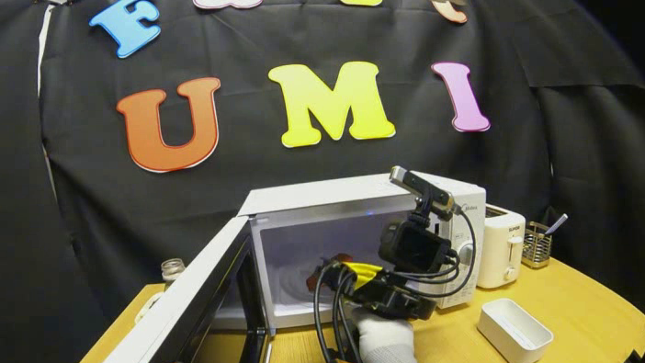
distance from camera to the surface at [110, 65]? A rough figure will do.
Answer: about 0.66 m
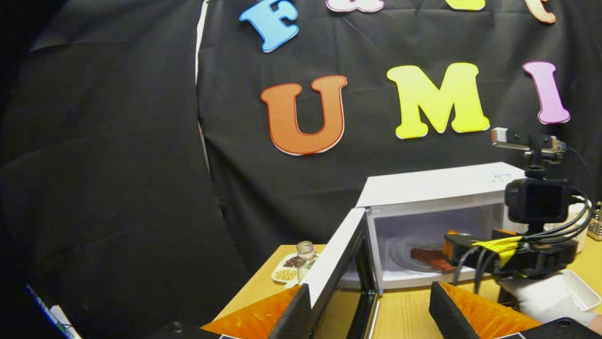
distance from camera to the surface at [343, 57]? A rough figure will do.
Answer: about 0.77 m
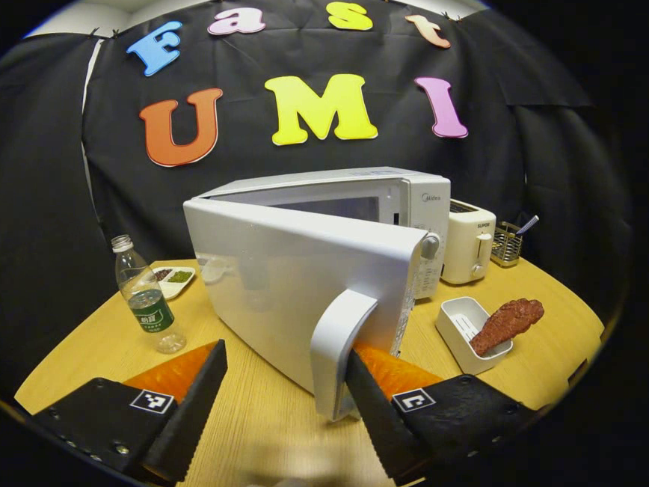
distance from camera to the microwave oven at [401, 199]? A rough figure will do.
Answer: about 0.33 m
